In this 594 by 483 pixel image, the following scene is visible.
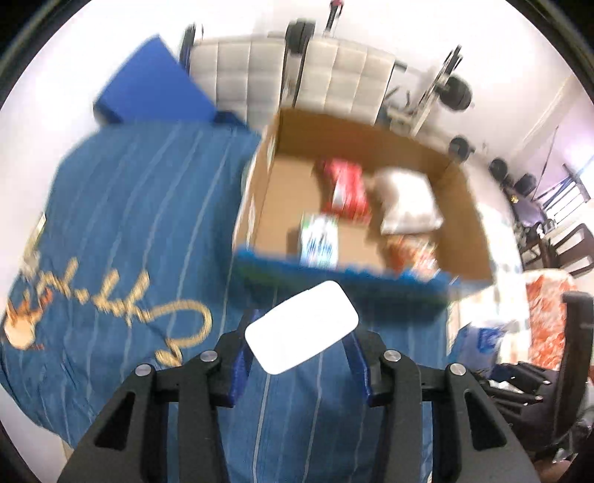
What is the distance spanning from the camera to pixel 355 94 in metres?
0.817

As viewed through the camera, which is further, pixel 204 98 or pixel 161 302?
pixel 204 98

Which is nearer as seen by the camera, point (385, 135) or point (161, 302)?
point (161, 302)

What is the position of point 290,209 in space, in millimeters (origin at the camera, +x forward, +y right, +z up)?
(353, -12, 66)

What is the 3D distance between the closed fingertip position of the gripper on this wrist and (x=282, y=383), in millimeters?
172

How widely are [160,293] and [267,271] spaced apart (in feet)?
0.515

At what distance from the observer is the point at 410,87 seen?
1.424 meters

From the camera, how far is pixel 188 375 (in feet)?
0.218

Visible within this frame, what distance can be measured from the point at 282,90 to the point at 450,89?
1.428 meters

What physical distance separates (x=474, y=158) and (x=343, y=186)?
2.728 meters

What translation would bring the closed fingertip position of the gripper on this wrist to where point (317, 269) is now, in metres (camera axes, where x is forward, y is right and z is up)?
(0.096, 0.019, 0.017)

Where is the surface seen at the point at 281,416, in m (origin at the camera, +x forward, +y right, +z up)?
(0.225, -0.020, -0.201)

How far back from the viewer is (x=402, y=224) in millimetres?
341

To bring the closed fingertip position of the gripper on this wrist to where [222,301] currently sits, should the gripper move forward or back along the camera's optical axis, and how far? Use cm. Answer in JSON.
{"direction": "forward", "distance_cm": 14.8}

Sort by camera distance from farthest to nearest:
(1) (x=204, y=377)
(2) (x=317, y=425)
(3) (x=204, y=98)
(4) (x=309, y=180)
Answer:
(3) (x=204, y=98), (4) (x=309, y=180), (2) (x=317, y=425), (1) (x=204, y=377)

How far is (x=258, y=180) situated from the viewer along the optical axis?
27.9 centimetres

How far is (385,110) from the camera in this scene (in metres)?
1.529

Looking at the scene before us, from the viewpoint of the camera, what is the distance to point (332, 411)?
236 mm

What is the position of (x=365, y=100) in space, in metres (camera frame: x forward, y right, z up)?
(0.833, 0.304, 0.679)

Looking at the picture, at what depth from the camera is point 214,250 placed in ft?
0.999

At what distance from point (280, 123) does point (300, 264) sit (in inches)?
10.11

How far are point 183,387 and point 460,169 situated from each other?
461mm

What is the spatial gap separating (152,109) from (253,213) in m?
0.512

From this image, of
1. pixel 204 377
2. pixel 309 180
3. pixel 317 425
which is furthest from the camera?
pixel 309 180

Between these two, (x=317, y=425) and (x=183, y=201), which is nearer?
(x=317, y=425)

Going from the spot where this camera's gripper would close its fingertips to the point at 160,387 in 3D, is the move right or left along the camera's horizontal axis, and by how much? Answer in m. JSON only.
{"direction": "left", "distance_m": 0.051}

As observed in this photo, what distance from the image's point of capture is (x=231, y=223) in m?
0.326
